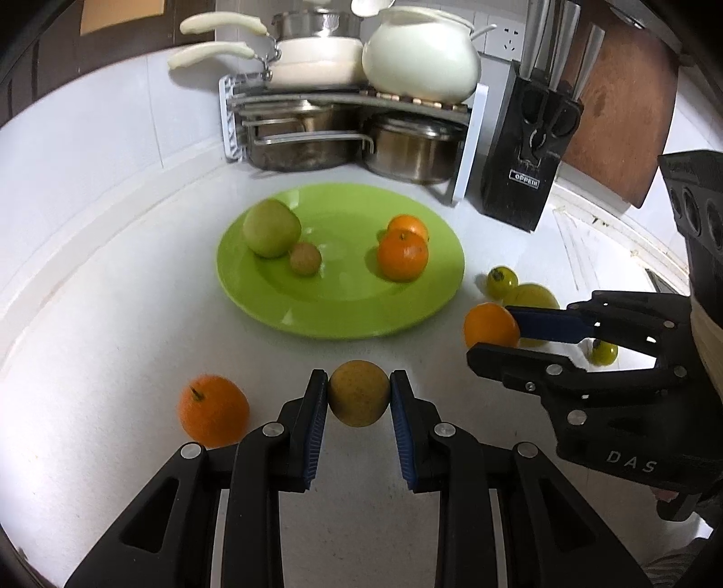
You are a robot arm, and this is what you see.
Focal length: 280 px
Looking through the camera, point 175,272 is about 22.5 cm away.
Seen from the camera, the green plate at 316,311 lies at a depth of 18.8 cm.
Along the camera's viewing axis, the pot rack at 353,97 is 27.3 cm out.
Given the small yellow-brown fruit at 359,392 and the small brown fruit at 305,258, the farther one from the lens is the small brown fruit.
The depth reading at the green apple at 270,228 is 20.8 cm.
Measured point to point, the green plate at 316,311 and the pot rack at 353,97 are 27.6 cm apart.
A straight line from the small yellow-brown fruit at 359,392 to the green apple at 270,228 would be 15.6 cm long.
